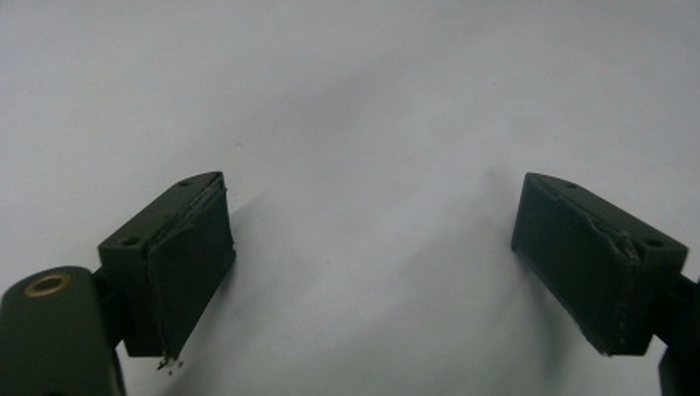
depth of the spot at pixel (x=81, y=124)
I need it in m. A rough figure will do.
0.12 metres
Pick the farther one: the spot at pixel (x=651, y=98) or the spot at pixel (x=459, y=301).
the spot at pixel (x=651, y=98)
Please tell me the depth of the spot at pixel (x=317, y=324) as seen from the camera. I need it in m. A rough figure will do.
0.09 metres
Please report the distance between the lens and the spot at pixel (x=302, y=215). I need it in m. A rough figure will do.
0.10 metres
